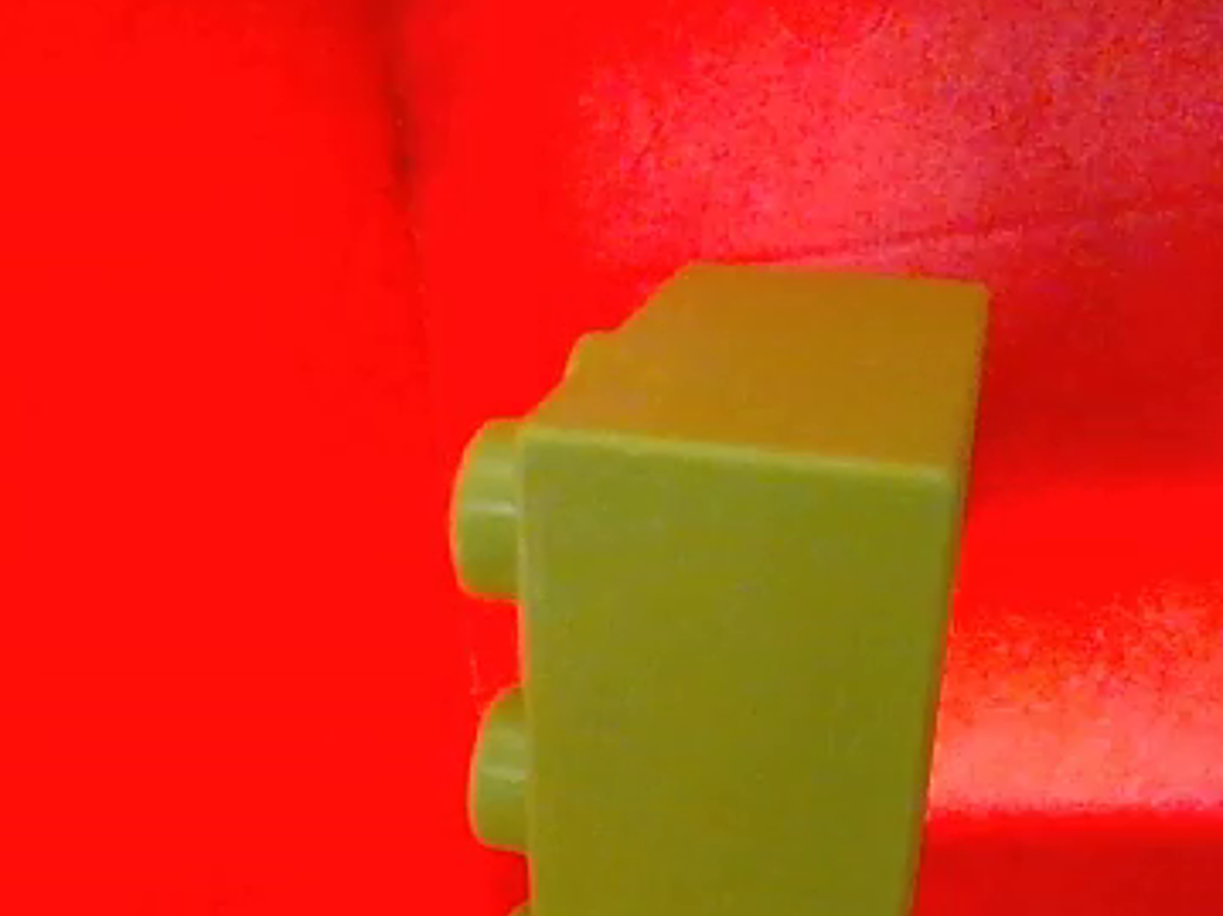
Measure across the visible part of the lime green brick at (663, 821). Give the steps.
True size ≈ 2.4 cm
Edges: (471, 797), (918, 853)
Size in pixels = √((918 - 471)² + (853 - 797)²) = 450 px
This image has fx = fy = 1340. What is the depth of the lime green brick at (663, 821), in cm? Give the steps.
Depth = focal length · true size / size in pixels = 1340 · 2.4 / 450 = 7.1 cm
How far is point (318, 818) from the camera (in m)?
0.125
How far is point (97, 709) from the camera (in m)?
0.098
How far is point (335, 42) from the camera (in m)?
0.134
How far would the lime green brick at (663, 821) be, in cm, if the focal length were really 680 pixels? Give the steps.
Depth = focal length · true size / size in pixels = 680 · 2.4 / 450 = 3.6 cm
